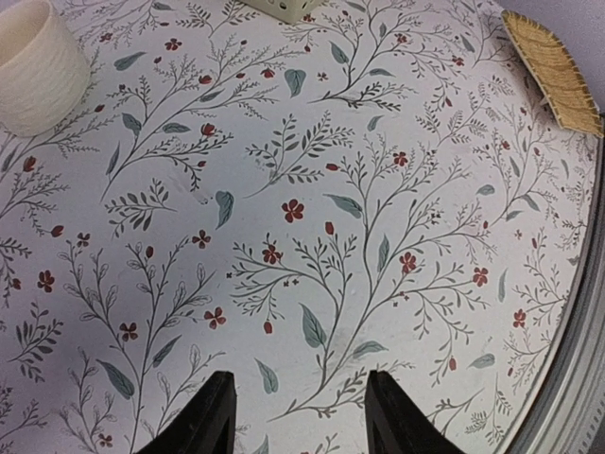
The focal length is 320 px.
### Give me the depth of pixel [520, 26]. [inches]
Around 13.8 inches.

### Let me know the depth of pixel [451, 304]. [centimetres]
Roughly 23.2 centimetres.

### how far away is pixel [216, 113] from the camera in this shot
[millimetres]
The depth is 245 millimetres.

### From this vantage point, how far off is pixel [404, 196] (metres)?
Close to 0.251 metres.

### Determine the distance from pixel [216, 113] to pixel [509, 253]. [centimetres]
Around 28.8 centimetres, point to point.

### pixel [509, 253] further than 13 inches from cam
nope

